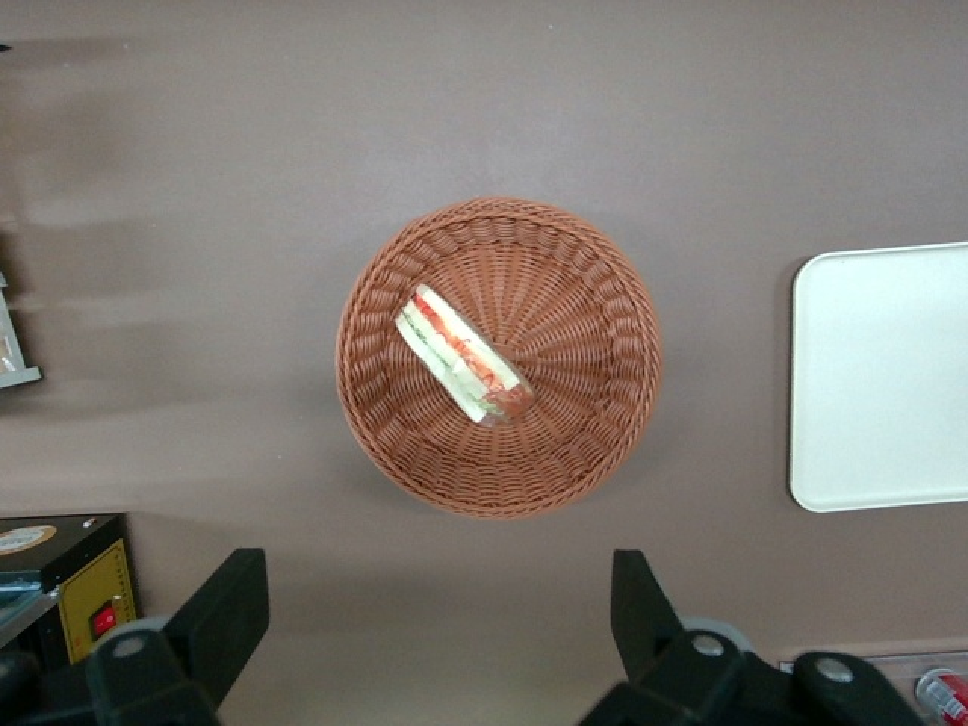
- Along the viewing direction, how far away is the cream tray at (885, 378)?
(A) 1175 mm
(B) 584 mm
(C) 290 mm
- B
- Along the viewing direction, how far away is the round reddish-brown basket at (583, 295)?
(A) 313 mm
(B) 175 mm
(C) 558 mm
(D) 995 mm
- C
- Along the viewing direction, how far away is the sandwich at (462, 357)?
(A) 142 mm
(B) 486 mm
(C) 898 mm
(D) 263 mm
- B
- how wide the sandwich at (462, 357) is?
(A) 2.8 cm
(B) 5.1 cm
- B
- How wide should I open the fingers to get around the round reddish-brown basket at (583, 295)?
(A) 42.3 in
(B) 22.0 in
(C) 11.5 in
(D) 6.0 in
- C
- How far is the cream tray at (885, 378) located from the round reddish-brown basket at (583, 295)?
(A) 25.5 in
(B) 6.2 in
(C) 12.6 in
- C
